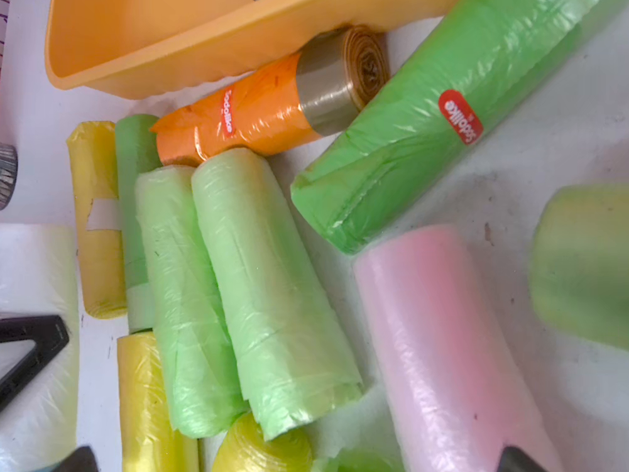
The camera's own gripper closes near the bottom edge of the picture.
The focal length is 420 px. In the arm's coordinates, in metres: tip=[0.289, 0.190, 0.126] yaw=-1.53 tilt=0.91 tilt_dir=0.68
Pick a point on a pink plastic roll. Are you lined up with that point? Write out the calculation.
Pink plastic roll: at (449, 377)
Spot straight below the gripper: (421, 421)
Error right in the picture ≈ 0.011 m
Error up in the picture ≈ 0.015 m
Picture right, in the arm's axes = (cos(yaw), sin(yaw)) = (cos(-1.53), sin(-1.53)) = (0.041, -0.999)
Picture up, in the arm's axes = (-sin(yaw), cos(yaw)) = (0.999, 0.041)
Move = error right × picture right + error up × picture up = 0.011 × (0.041, -0.999) + 0.015 × (0.999, 0.041) = (0.015, -0.010) m
Goal = tip + move = (0.289, 0.190) + (0.015, -0.010) = (0.304, 0.180) m
Length of the move = √(0.015² + (-0.010)²) = 0.018 m
Lined up (within 0.02 m)? 0.018 < 0.02, so yes
